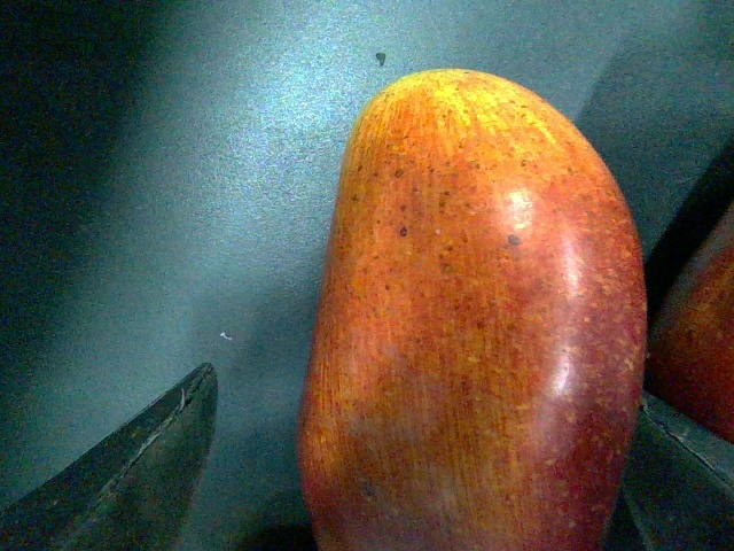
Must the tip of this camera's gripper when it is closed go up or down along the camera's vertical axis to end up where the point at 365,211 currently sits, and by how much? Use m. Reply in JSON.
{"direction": "up", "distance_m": 0.033}

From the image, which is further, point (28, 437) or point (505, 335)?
point (28, 437)

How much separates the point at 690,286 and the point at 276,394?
3.94 inches

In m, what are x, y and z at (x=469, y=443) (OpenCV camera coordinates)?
(0.014, 0.023, 0.063)

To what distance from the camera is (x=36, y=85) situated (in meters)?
0.109

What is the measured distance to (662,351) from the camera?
92 millimetres

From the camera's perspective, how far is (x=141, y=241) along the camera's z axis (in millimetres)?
116

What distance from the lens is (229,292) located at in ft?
0.388

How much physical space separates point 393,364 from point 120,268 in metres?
0.087

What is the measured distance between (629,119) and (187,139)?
0.343 feet

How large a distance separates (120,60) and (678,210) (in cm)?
13.7

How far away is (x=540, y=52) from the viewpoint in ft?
0.337

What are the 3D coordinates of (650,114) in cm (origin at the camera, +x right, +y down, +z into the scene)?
(6.6, -3.9, 10.5)

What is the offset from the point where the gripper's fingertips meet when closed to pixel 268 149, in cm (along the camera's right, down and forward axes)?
(-3.2, -5.4, 1.0)

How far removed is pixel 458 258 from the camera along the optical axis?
0.063 m

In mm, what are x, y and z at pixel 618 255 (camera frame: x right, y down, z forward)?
(37, -4, 66)

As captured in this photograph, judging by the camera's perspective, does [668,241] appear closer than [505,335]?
No

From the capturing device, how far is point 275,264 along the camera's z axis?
116mm

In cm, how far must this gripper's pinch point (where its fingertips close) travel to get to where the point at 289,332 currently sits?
3.6

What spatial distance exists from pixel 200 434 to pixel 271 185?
59 mm

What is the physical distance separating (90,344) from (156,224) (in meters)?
0.039

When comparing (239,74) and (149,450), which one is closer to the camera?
(149,450)

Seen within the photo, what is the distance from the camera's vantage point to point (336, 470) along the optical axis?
7.5cm

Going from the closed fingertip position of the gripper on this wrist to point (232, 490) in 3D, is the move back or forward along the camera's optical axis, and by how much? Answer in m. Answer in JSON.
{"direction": "forward", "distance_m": 0.031}

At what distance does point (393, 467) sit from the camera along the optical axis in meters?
0.068
